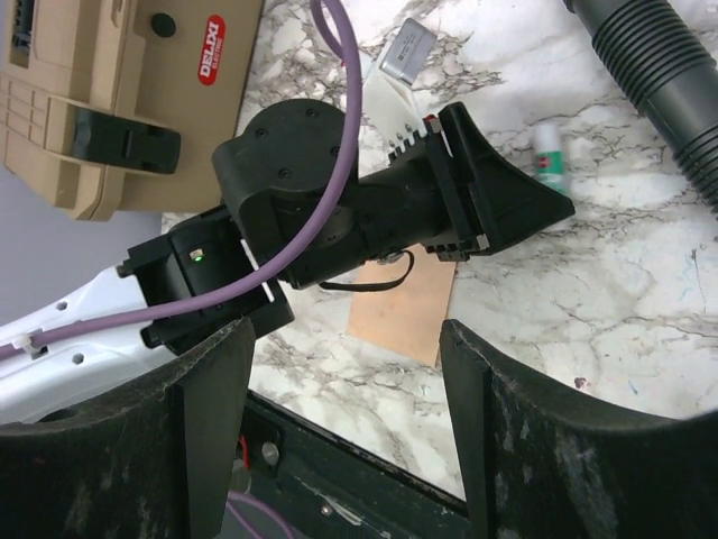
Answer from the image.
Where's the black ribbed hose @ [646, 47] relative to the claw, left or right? right
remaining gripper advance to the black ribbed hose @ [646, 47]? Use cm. approximately 19.9 cm
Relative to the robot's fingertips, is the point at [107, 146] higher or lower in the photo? higher
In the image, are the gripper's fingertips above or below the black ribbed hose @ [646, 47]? below
